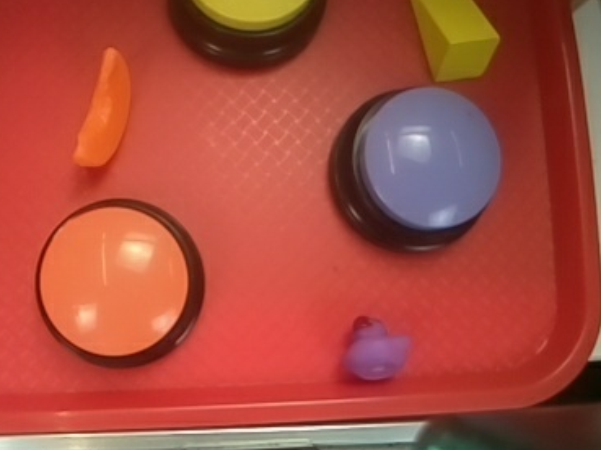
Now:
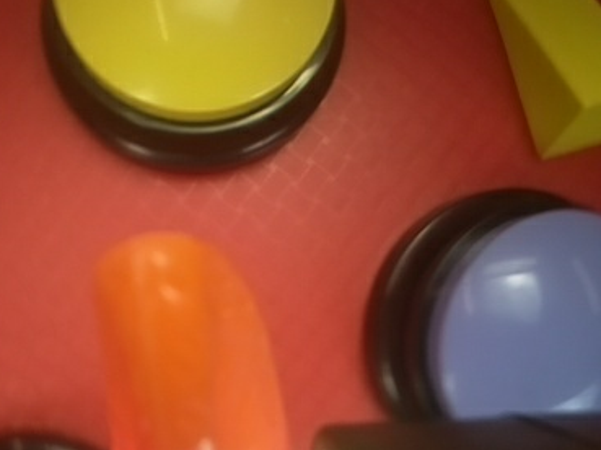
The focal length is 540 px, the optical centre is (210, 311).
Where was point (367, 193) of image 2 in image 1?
[333, 90]
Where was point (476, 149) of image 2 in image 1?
[397, 73]
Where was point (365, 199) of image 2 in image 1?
[332, 94]
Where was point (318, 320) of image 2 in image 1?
[301, 156]
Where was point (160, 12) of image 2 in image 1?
out of view
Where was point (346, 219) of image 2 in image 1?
[321, 103]
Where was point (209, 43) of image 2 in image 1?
out of view
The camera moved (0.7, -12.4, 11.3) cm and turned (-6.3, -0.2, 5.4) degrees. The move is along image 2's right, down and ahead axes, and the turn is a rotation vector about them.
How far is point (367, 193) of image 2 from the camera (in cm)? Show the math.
In image 1: (333, 90)
Lens distortion: small
With the camera's turn undone = (333, 90) rotated by (6.3, 0.2, -5.4) degrees = (316, 5)
Parallax in y = 5 − 193 = -188 px
Pixels from centre = 5 − 311 = -306 px
Depth = (focal length × move down − pixels from centre × move ahead) / parallax = (540 × (-12.4) − (-306) × 11.3) / (-188) = (-6696 − (-3457.8)) / (-188) = -3238.2 / (-188) = 17.2 cm
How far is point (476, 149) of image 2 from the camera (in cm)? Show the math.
In image 1: (397, 73)
Lens distortion: too large to triangulate
Depth ≈ 16.8 cm
